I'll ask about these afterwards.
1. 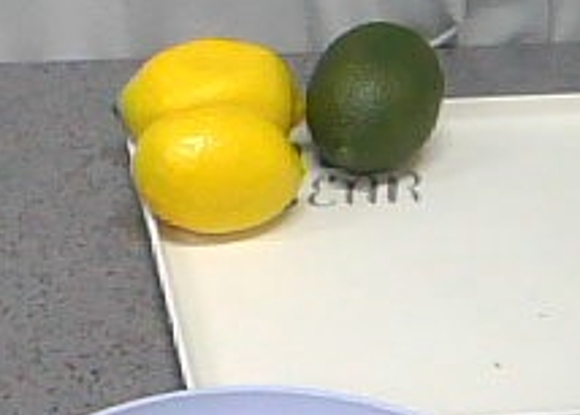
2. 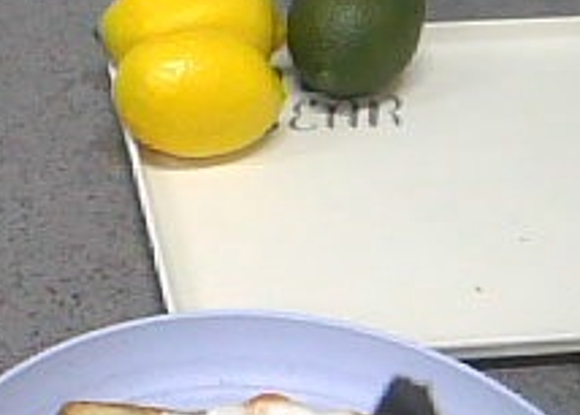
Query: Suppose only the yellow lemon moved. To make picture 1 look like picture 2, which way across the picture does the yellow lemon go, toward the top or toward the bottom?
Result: Toward the top
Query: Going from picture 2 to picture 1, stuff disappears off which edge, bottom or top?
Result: Bottom
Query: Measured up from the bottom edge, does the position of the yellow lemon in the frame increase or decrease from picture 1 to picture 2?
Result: Increase
